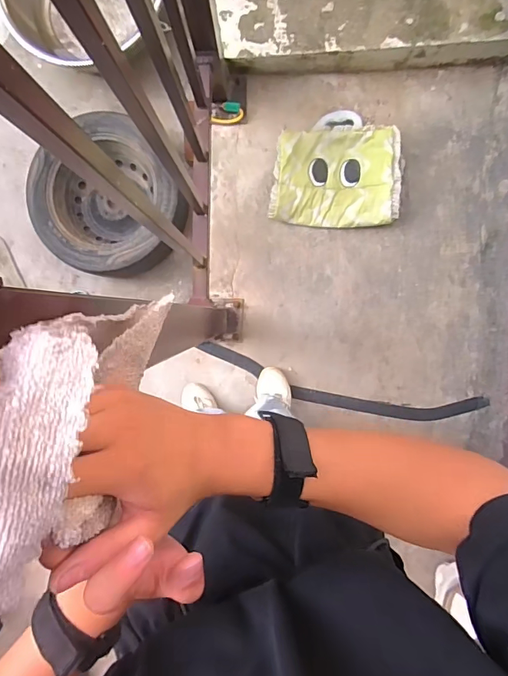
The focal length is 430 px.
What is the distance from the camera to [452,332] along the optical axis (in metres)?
1.39

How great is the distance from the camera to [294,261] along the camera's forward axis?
4.584 ft

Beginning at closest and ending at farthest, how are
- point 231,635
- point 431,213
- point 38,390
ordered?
point 38,390
point 231,635
point 431,213

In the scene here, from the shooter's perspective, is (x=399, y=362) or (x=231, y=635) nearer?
(x=231, y=635)

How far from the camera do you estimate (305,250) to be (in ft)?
4.56

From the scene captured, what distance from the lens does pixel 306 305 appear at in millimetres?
1403

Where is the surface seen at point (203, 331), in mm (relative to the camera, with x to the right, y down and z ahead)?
(-164, -19, 1387)

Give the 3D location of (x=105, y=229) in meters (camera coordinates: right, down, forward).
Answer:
(-0.641, -0.466, 1.842)

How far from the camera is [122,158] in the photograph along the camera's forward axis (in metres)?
1.77

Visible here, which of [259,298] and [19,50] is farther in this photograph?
[19,50]

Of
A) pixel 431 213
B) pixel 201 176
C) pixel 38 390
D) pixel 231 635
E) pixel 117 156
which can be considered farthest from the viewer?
pixel 117 156

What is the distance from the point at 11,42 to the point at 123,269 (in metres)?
1.10

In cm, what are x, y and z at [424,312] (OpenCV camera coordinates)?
(53.8, -8.1, 139.7)

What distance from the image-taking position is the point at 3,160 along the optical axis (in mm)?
1876

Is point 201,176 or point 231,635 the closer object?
point 231,635

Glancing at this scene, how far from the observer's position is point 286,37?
125.3 cm

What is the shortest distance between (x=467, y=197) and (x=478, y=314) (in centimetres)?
36.3

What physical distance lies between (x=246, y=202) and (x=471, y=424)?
989 mm

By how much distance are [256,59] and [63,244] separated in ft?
3.06

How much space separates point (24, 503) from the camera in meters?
0.15

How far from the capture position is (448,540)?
0.30 meters

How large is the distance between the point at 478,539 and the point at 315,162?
4.144 ft

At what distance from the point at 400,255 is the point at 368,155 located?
31.9 centimetres
